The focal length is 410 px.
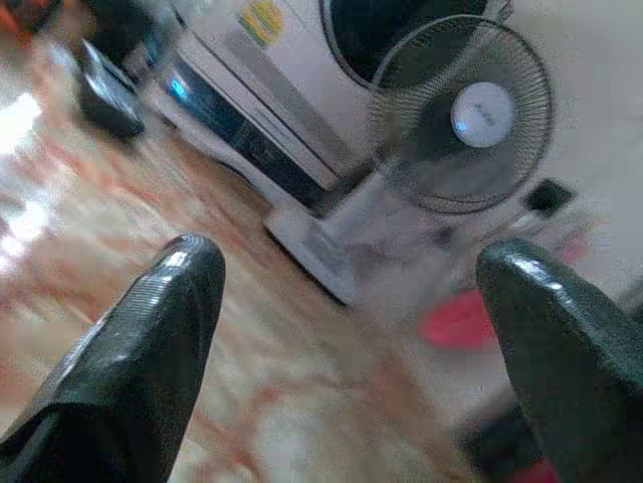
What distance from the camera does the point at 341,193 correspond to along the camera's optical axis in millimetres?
898

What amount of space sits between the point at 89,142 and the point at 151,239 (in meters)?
0.144

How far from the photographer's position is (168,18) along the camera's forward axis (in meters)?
0.822

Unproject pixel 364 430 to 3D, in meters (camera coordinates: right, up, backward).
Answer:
(0.042, -0.204, -0.435)

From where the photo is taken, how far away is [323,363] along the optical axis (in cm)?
48.3

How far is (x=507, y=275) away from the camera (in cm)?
8.9

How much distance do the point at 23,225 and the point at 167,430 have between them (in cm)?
26.9

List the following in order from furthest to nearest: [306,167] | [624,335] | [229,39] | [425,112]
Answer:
1. [306,167]
2. [229,39]
3. [425,112]
4. [624,335]

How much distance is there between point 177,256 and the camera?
8.6 centimetres

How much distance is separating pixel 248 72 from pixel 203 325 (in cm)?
85.1

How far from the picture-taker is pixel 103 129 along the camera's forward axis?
48.1 cm

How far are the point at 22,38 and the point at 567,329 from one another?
62.4 centimetres

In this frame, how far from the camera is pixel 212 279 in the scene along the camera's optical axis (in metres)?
0.092

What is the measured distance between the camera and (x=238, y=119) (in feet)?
2.936

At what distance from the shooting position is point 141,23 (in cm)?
82.4

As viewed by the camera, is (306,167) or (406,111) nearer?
(406,111)

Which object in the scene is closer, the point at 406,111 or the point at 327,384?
the point at 327,384

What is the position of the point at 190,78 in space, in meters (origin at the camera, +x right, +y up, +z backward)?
(-0.276, 0.329, -0.830)

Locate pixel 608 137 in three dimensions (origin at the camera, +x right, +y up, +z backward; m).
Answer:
(0.577, 0.208, -0.823)

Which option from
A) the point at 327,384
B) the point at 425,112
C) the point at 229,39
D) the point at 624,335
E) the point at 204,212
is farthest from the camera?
the point at 229,39

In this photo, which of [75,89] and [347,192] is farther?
[347,192]
